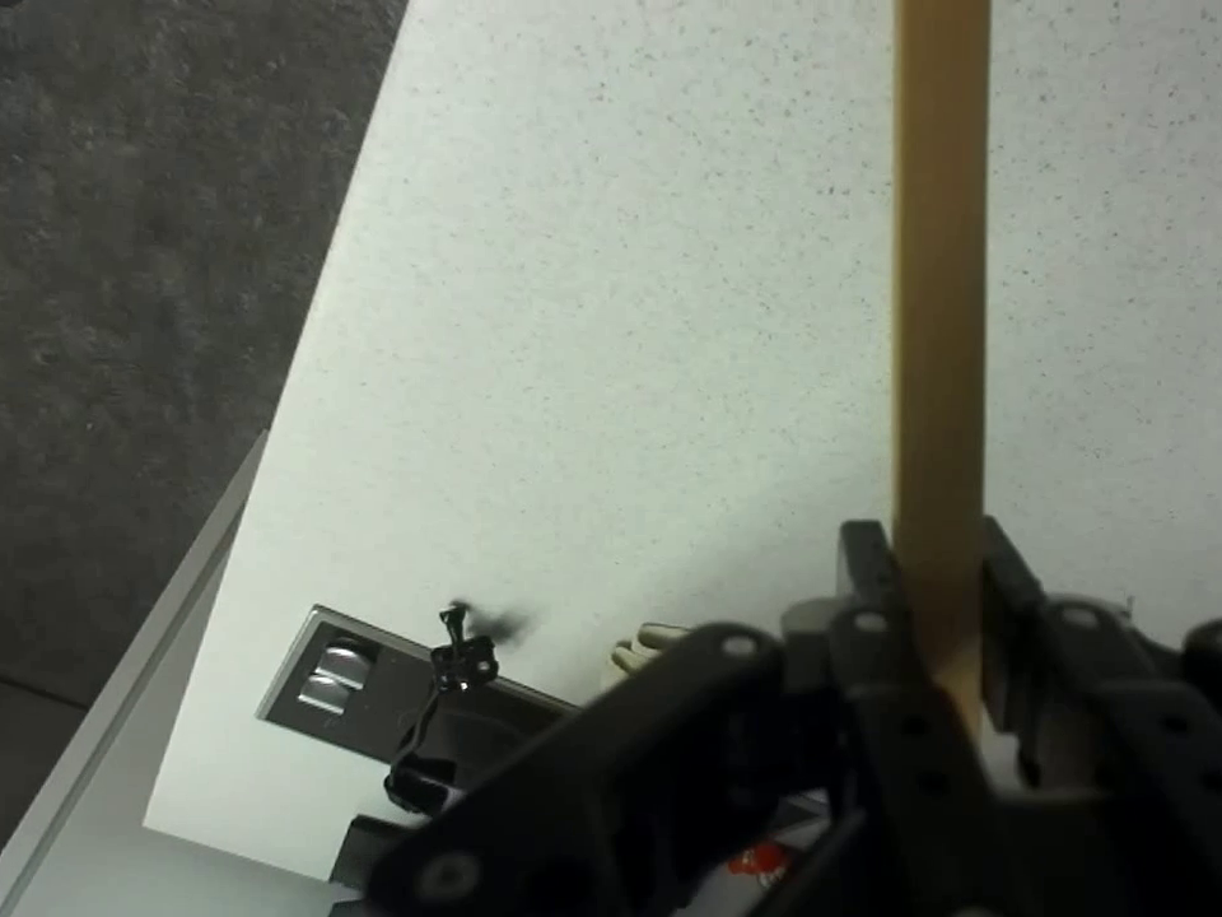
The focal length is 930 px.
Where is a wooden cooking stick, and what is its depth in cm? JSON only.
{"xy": [938, 189], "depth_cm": 13.1}
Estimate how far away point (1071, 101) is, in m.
0.321
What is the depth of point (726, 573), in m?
0.593
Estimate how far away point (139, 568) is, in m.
2.834
